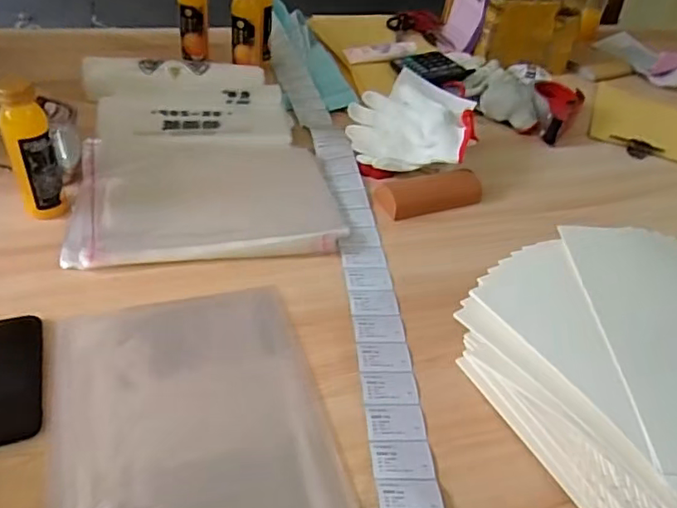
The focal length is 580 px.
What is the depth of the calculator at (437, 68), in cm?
112.7
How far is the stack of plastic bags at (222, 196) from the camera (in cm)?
80.7
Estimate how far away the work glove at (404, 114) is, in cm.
91.1
